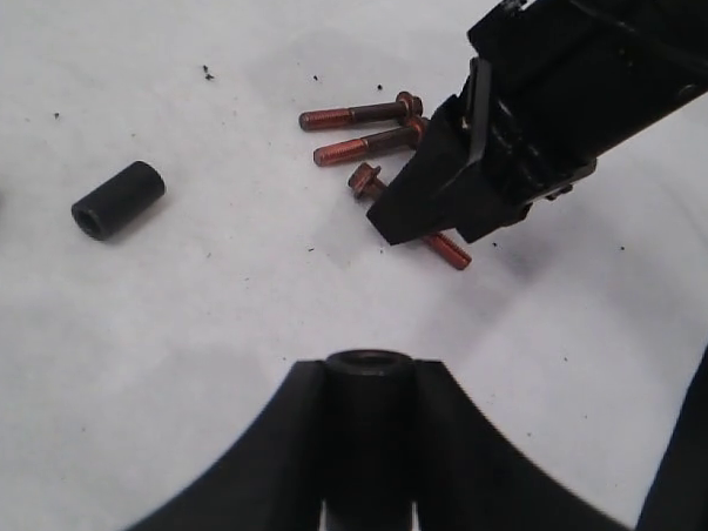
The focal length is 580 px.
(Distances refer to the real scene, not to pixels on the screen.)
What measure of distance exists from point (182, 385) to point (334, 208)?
11.3 centimetres

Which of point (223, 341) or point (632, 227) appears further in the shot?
point (632, 227)

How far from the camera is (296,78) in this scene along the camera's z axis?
32.6 cm

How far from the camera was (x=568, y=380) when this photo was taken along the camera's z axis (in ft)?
0.90

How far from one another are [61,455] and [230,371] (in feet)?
0.20

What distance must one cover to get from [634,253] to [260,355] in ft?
0.77

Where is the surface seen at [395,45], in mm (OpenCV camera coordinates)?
(27, -144, 376)

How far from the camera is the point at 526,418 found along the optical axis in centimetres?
25.4

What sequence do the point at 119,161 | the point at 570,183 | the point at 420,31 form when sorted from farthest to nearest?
the point at 420,31, the point at 119,161, the point at 570,183

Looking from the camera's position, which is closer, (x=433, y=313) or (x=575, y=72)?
(x=575, y=72)

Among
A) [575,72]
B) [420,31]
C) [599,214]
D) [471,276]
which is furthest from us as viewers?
[420,31]

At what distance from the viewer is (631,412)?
0.903ft

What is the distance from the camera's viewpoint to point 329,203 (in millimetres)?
283

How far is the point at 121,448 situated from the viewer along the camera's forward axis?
195 mm

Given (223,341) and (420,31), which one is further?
(420,31)

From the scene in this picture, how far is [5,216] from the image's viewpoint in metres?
0.23

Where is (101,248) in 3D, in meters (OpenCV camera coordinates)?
(-0.099, -0.007, 0.231)

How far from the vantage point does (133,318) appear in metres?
0.22

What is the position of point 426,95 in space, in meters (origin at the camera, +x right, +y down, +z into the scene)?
(0.045, -0.106, 0.358)

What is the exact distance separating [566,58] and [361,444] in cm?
14.2

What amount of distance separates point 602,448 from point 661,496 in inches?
1.23

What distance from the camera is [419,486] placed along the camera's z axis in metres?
0.11

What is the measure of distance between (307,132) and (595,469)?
0.689ft
